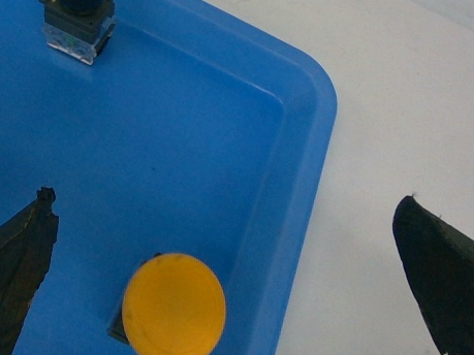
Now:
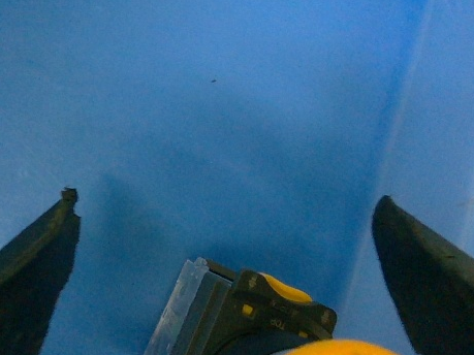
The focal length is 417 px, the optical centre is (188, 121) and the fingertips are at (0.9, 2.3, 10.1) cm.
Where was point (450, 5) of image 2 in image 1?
[289, 127]
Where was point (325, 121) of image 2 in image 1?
[219, 187]
